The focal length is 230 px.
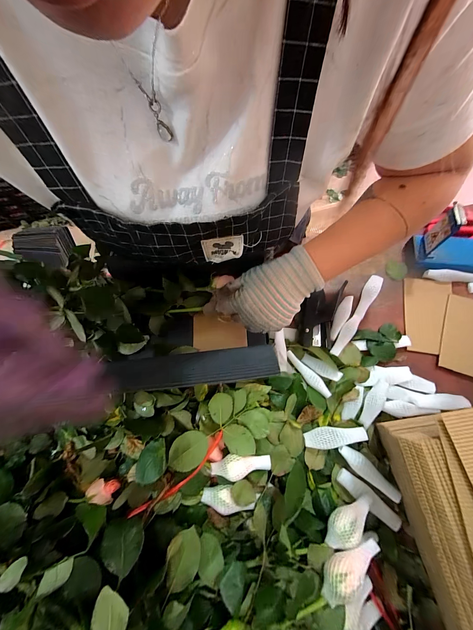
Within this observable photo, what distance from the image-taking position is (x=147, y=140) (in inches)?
6.84

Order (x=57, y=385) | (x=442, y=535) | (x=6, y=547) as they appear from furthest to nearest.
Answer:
(x=6, y=547), (x=442, y=535), (x=57, y=385)

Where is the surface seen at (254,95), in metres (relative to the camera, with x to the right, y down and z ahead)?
(0.012, -0.145, 0.152)

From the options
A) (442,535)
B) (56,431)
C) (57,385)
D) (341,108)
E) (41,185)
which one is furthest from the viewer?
(56,431)

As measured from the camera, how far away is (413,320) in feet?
1.343

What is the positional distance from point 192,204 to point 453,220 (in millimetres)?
404

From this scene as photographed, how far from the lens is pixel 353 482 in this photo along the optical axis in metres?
0.326

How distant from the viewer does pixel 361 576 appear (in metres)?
0.247

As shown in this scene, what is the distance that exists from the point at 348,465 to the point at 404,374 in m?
0.163

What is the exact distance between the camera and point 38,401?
113 mm

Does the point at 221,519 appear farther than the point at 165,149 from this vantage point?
Yes

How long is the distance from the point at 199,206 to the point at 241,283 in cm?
10.7

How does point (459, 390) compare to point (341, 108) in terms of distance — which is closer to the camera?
point (341, 108)

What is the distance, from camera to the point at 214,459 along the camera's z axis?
324 mm

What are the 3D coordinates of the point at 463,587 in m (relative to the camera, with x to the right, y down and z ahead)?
(0.203, 0.244, 0.206)

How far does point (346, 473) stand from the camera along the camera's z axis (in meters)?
0.332

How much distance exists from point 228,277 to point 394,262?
1.129ft

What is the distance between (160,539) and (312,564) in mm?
184

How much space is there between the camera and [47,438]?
13.94 inches

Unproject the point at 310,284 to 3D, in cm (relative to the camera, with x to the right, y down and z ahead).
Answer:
(8.8, -3.6, 27.1)

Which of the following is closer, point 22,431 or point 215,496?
point 215,496

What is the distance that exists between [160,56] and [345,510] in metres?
0.457

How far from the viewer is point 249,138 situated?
17.1 centimetres
